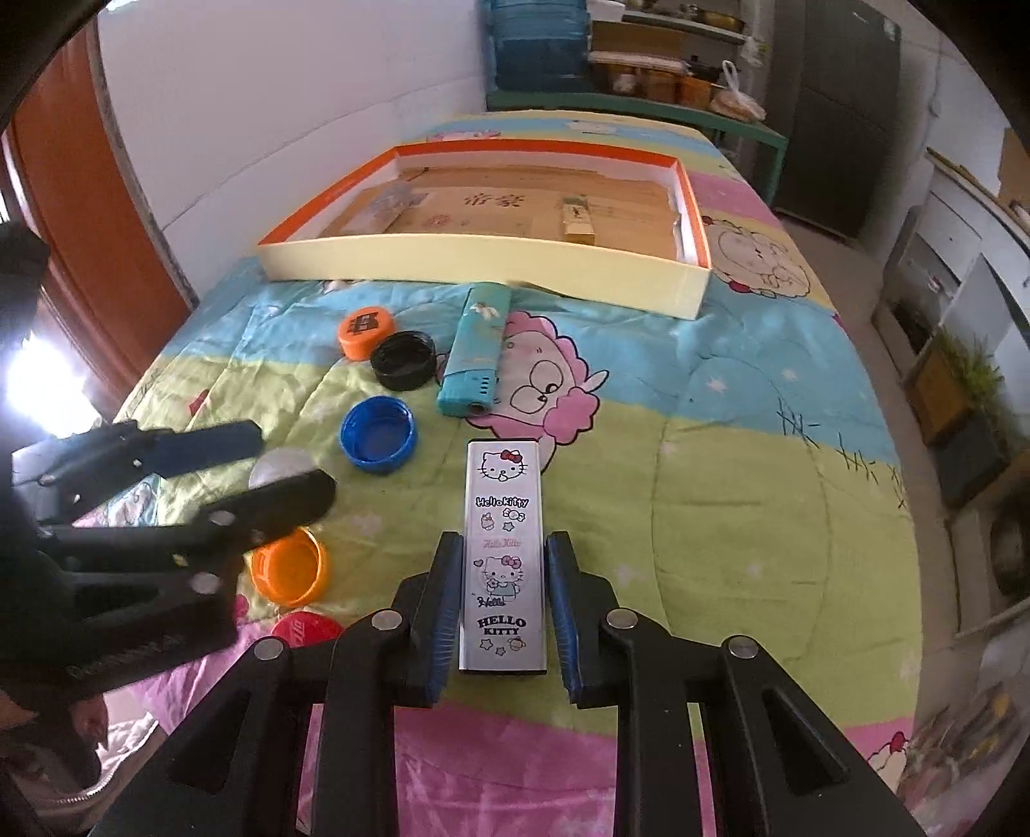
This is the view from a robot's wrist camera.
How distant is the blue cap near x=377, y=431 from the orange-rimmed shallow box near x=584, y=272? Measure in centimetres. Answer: 12.7 cm
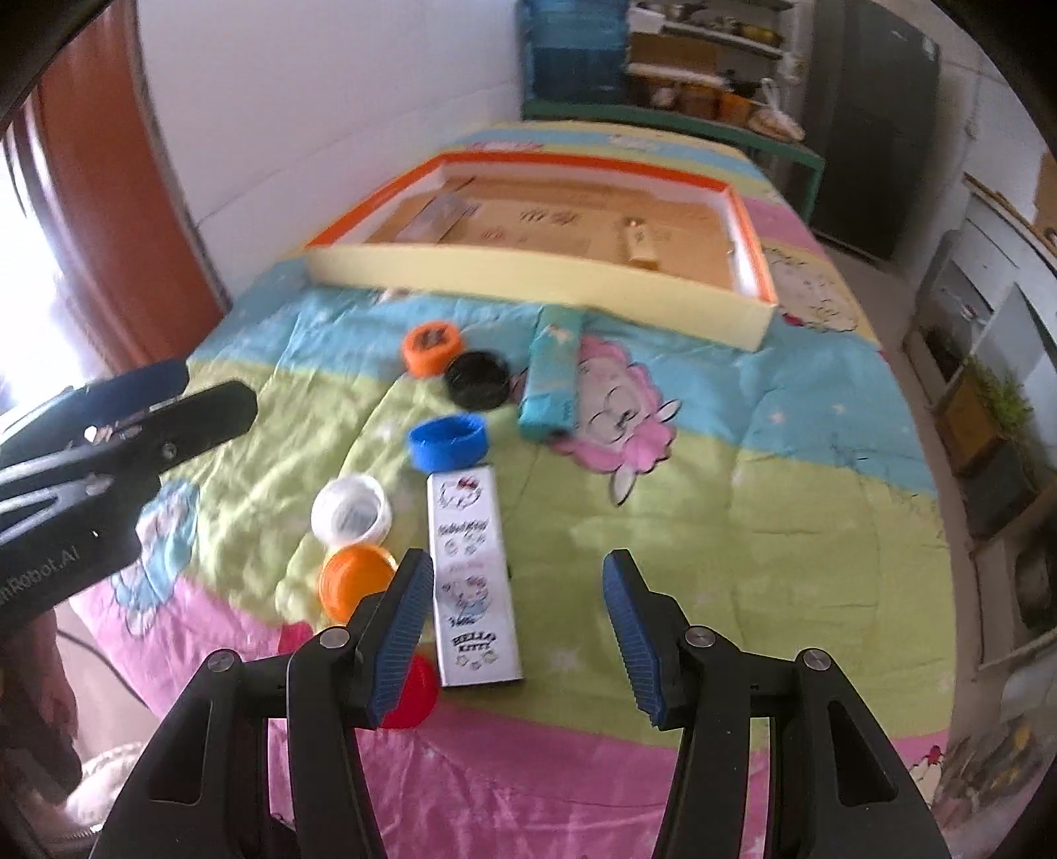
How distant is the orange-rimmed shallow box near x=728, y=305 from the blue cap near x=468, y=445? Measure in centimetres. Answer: 14.7 cm
